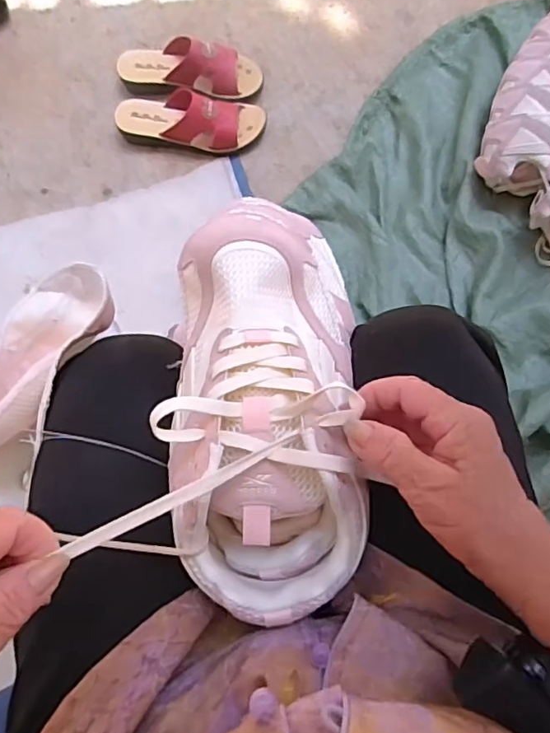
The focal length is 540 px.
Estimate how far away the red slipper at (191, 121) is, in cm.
84.9
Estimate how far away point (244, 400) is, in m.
0.295
